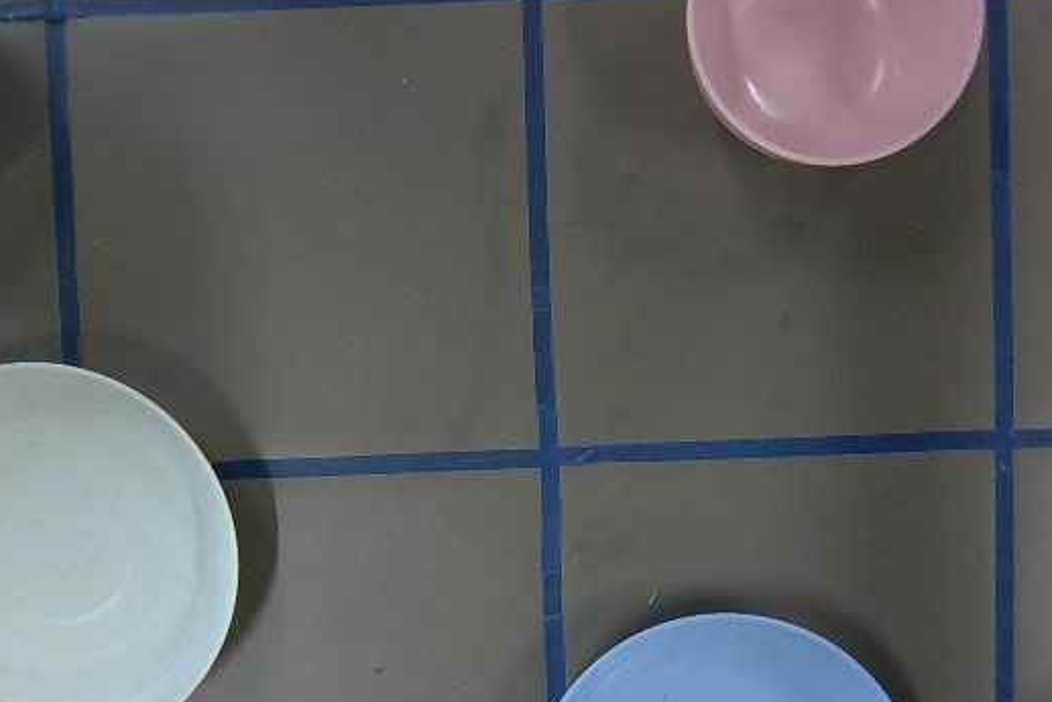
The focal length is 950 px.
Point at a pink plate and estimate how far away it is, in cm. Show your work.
Location: (833, 51)
Endpoints: (692, 54), (977, 54)
Apparent size = 977 − 692 = 285 px
Real size ≈ 13.1 cm
Depth = focal length × real size ÷ apparent size = 950 × 13.1 ÷ 285 = 43.7 cm
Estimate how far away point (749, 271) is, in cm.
49.0
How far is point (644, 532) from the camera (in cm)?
49.8
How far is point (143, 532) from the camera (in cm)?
48.9
